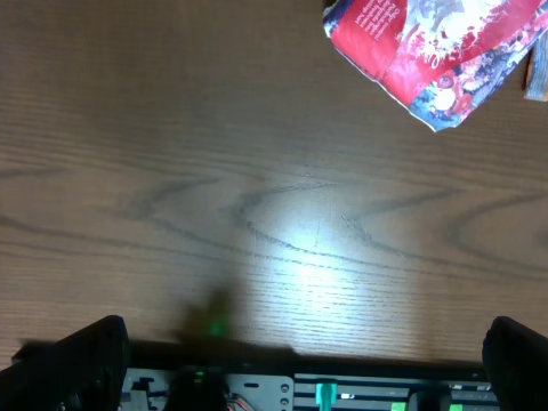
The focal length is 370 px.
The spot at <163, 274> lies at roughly 15.3 in from the camera.
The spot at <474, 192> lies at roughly 13.0 in from the camera.
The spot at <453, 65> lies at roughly 9.6 in from the camera.
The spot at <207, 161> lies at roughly 13.5 in from the camera.
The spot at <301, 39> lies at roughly 11.9 in from the camera.
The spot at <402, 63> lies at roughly 9.8 in from the camera.
